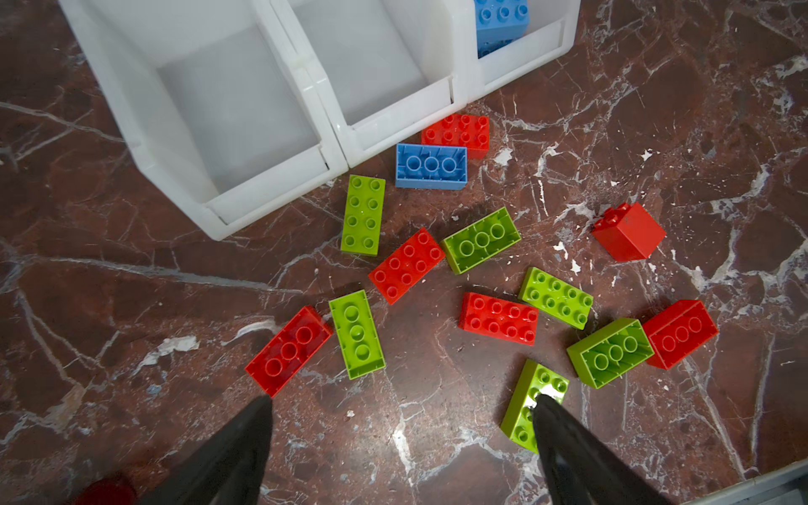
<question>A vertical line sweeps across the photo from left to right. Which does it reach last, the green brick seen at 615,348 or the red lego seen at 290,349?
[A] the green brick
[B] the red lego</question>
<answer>[A] the green brick</answer>
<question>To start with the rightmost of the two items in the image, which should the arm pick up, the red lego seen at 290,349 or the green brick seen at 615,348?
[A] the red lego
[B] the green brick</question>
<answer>[B] the green brick</answer>
